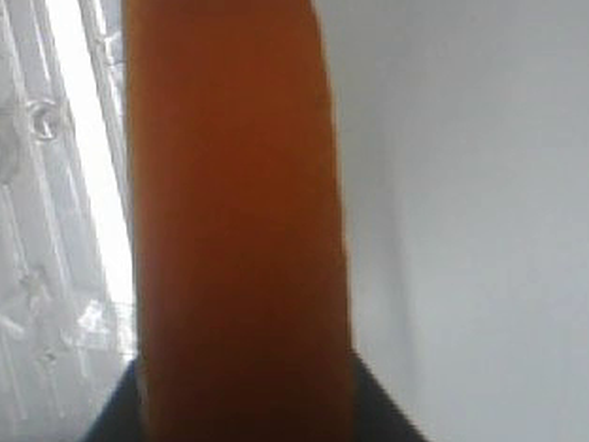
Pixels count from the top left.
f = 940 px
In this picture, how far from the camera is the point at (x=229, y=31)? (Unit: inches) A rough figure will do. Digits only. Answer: 3
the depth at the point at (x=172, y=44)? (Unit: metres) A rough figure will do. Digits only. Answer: 0.08
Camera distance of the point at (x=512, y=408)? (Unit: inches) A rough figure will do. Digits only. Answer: 10
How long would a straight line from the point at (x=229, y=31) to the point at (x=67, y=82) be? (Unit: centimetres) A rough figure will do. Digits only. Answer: 16
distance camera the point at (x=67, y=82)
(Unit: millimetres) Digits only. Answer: 234
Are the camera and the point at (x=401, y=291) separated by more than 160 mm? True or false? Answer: True
